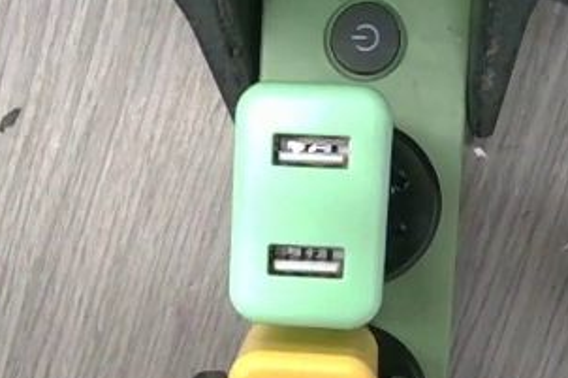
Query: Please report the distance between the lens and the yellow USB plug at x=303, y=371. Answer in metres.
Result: 0.136 m
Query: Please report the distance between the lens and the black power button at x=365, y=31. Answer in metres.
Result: 0.173 m
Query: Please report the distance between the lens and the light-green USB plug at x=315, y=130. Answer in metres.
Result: 0.132 m
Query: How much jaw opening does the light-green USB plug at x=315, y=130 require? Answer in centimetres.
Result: 2.5 cm
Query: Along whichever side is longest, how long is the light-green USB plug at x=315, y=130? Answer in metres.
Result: 0.039 m
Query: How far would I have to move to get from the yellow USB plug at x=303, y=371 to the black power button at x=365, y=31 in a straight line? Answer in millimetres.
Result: 79 mm
